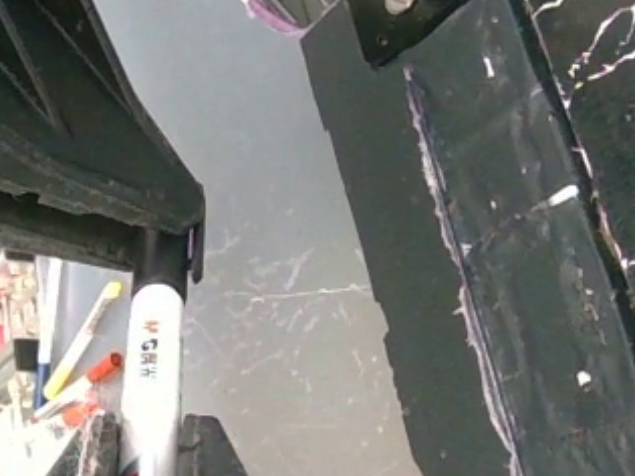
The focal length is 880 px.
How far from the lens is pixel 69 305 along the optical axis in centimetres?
72.5

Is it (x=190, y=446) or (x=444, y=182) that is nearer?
(x=190, y=446)

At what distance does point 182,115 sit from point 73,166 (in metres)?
0.473

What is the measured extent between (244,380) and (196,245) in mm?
355

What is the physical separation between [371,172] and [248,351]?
5.42 inches

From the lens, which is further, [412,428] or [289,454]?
[289,454]

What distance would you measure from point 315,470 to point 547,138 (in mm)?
211

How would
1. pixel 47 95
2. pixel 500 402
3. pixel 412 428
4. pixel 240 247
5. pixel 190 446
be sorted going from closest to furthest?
pixel 190 446, pixel 47 95, pixel 500 402, pixel 412 428, pixel 240 247

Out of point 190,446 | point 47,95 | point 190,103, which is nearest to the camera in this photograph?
point 190,446

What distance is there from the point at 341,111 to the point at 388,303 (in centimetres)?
11.3

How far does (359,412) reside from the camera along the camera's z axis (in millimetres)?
457

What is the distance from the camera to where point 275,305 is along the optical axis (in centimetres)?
51.9

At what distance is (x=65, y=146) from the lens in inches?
6.14

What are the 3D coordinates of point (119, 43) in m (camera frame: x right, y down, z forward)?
(-0.160, -0.155, 0.703)

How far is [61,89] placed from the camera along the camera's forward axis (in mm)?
164

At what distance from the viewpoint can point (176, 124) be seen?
2.050ft

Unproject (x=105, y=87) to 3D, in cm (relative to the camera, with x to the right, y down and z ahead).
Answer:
(-4.3, -3.0, 17.5)

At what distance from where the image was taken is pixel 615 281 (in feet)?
1.193

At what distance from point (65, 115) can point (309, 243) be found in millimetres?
345

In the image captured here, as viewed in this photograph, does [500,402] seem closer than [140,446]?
No

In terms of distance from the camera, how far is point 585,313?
371 millimetres

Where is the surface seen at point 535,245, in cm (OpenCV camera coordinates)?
(9.2, 0.4, 39.4)

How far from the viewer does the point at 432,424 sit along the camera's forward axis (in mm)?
420
